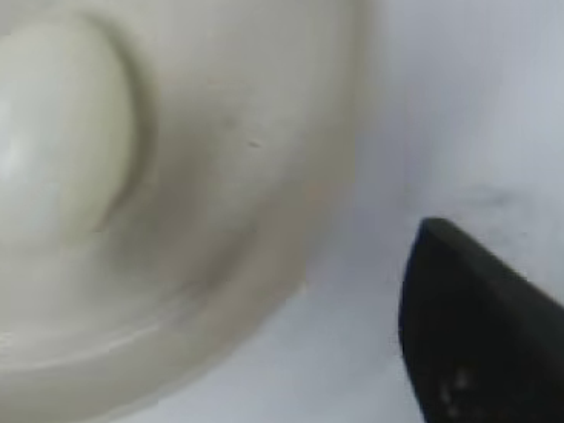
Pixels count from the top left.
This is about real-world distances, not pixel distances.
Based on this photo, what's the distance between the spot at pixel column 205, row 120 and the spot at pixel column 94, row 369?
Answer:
8.1 centimetres
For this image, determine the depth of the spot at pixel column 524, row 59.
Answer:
19.4 centimetres
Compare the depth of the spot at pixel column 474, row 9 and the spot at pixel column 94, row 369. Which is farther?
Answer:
the spot at pixel column 94, row 369
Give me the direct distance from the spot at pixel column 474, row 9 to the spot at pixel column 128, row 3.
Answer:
8.6 centimetres
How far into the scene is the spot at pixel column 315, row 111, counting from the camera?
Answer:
19.5 centimetres
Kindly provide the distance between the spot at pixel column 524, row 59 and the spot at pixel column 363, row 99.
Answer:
4.1 centimetres
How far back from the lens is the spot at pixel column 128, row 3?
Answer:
18.4 centimetres
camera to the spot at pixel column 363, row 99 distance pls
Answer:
19.6 centimetres
